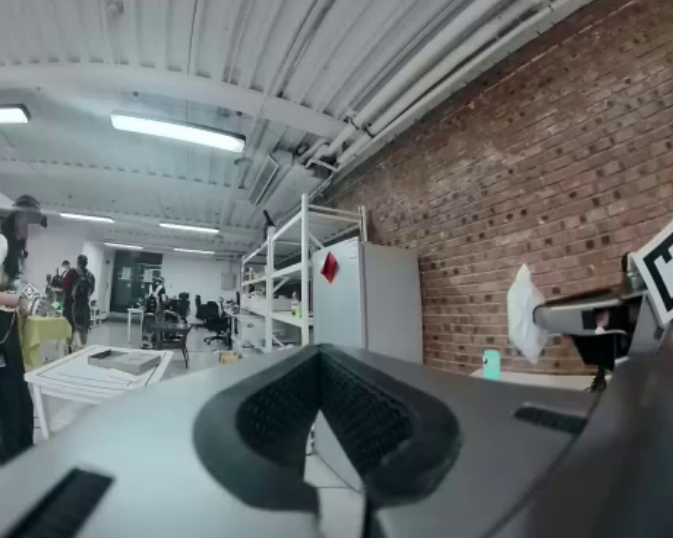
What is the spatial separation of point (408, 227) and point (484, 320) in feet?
2.707

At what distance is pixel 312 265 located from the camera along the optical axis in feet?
5.215

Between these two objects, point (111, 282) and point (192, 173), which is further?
point (111, 282)

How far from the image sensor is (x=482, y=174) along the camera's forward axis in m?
1.127

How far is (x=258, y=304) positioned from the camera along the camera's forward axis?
107.78 inches

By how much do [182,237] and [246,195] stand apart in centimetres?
190.1

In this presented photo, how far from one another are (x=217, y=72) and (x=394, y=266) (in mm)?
1981

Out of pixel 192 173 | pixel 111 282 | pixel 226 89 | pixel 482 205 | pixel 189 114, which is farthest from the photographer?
pixel 111 282

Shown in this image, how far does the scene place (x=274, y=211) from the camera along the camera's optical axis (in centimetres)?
334.6

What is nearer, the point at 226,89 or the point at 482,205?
the point at 482,205

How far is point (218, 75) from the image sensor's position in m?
1.210

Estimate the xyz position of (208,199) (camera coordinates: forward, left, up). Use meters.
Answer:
(3.172, 2.108, 1.118)

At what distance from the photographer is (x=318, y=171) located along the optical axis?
7.451 feet

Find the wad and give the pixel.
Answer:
[525,315]

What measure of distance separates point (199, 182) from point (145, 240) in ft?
7.361

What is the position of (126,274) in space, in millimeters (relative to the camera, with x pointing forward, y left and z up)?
(3551, 4407, -241)

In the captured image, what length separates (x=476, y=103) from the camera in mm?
1079

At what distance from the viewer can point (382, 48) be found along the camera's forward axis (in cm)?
114.6
